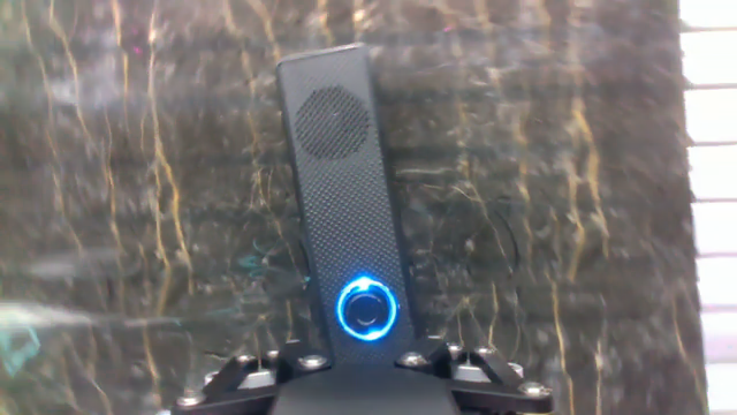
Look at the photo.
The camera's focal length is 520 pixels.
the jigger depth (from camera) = Can't see any jigger
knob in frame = Yes
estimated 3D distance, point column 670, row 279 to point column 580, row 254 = 0.063 meters
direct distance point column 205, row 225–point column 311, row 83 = 0.135 meters
